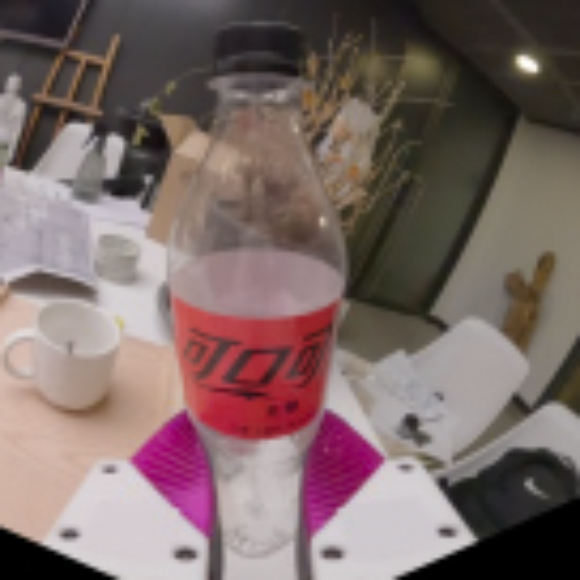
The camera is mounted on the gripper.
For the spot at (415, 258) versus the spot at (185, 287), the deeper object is the spot at (415, 258).
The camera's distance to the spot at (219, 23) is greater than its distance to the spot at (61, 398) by one thousand six hundred seventy-seven millimetres.
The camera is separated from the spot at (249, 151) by seventy-nine millimetres.
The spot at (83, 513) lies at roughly sixty-seven millimetres from the camera.
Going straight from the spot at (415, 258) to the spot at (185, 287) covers three thousand seven hundred fifty-two millimetres.
